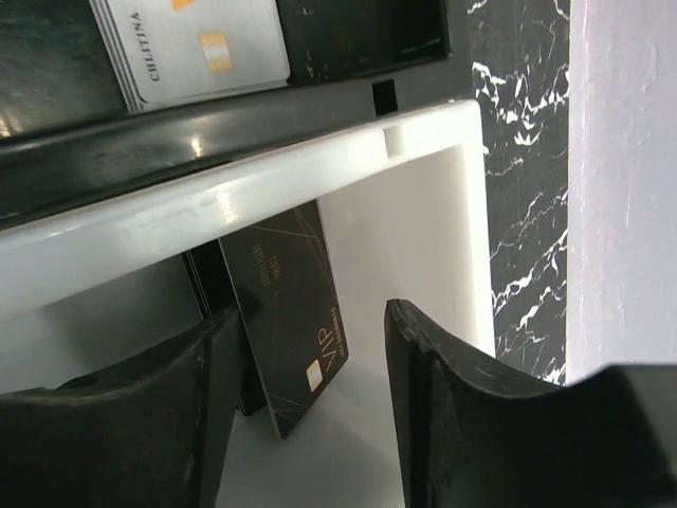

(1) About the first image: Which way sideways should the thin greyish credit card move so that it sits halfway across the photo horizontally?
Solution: Right
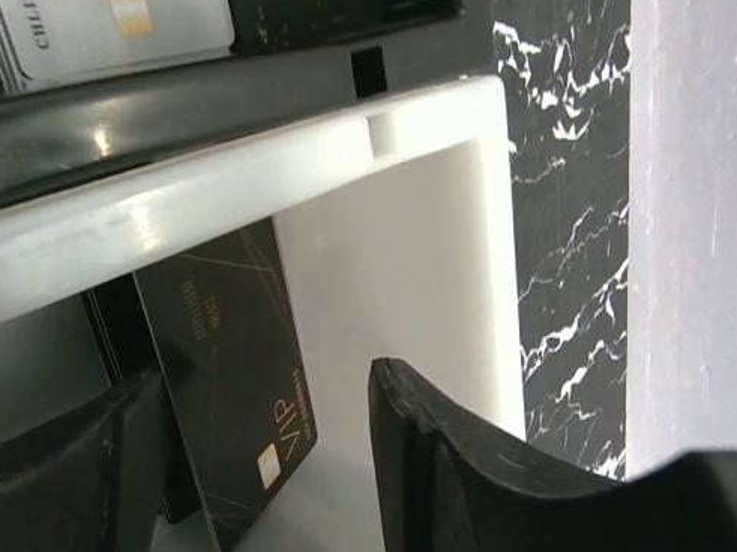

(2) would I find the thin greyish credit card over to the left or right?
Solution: Left
